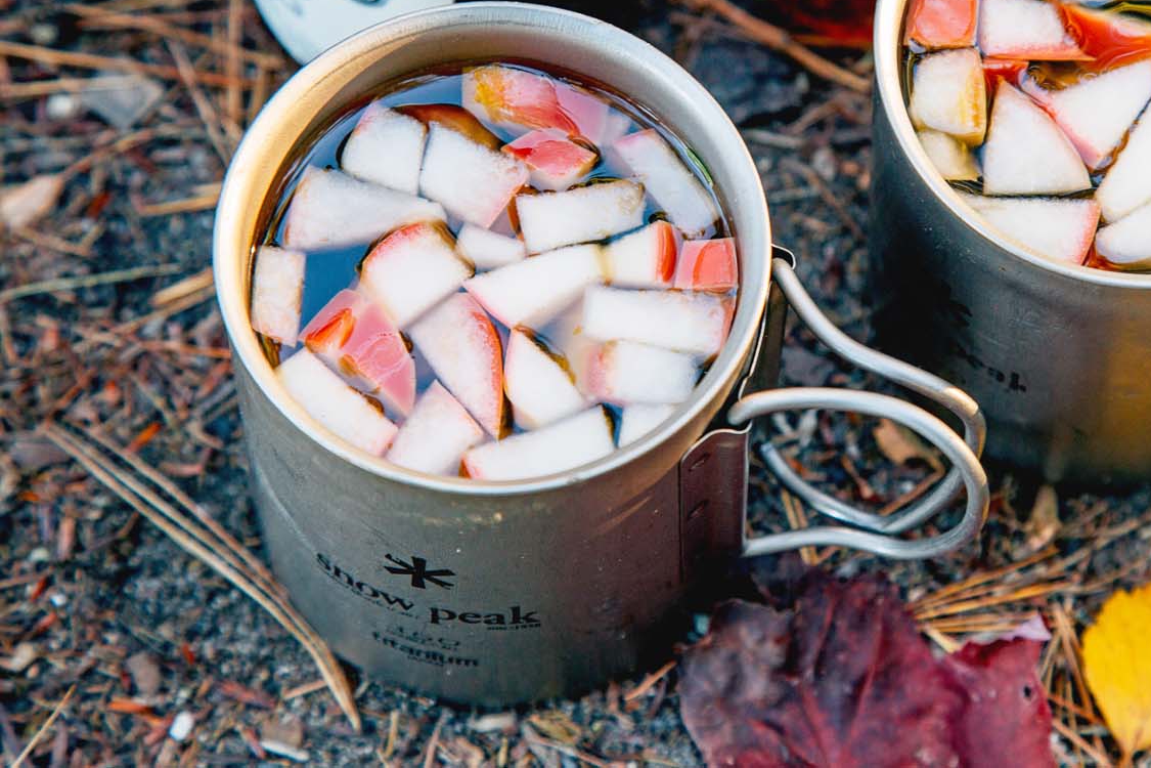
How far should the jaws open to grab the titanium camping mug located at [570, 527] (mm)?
98 millimetres
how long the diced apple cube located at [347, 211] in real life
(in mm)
26 millimetres
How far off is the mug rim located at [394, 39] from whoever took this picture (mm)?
472 millimetres
